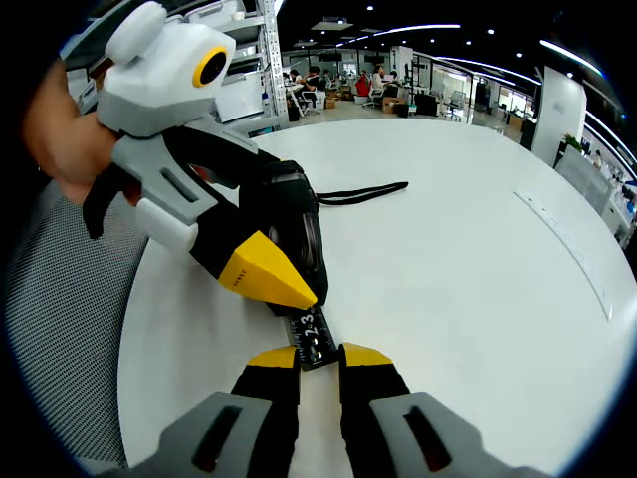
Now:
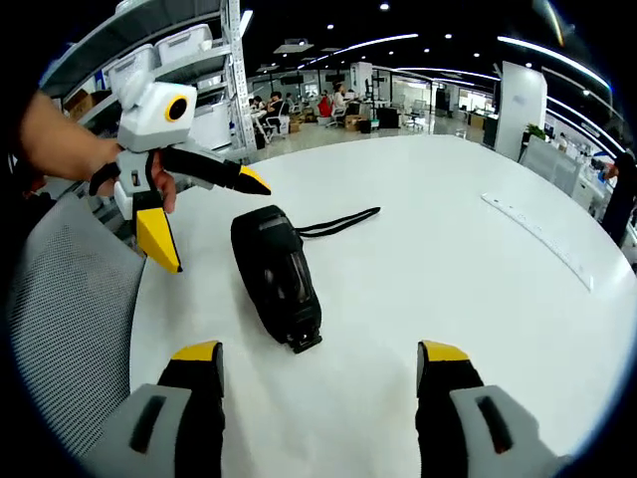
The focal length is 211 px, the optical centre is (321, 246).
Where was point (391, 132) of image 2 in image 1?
[428, 119]
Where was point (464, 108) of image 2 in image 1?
[503, 106]
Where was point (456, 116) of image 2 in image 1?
[495, 113]
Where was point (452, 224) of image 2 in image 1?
[482, 213]
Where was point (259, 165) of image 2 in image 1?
[289, 132]
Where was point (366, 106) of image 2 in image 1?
[405, 90]
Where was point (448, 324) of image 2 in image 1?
[465, 318]
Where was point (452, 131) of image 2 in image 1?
[490, 127]
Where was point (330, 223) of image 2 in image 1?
[354, 192]
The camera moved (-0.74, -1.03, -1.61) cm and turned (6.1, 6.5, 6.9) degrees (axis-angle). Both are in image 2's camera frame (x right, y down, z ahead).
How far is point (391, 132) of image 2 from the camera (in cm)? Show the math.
Same point in image 1: (428, 119)
Lens distortion: too large to triangulate
Depth by eye ≈ 374.5 cm
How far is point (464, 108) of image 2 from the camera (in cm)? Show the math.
Same point in image 1: (503, 106)
Lens distortion: too large to triangulate
Depth by eye ≈ 372.0 cm
